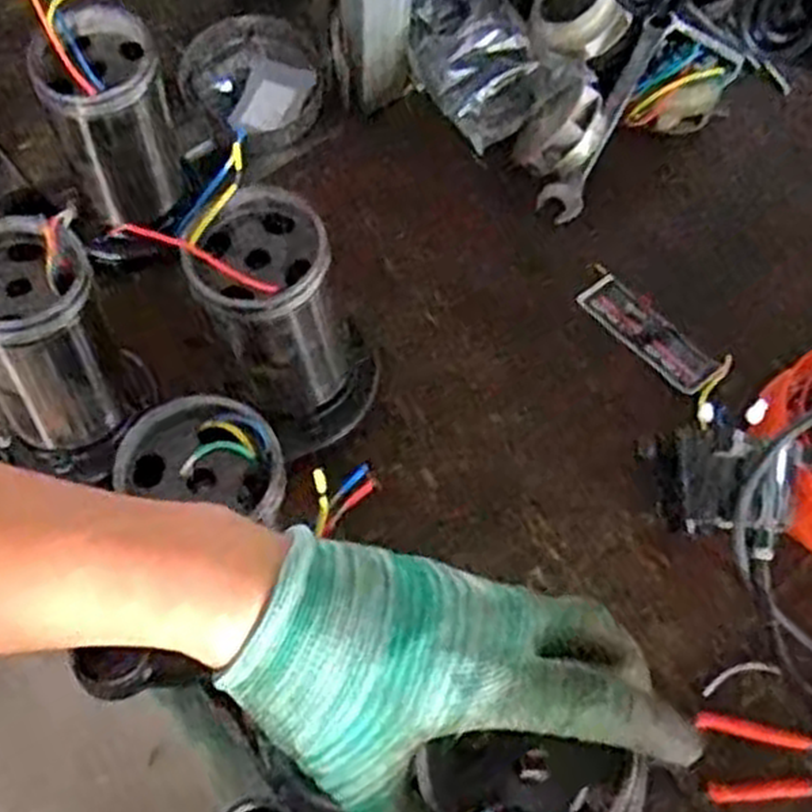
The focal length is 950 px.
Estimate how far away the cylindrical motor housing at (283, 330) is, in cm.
66.2
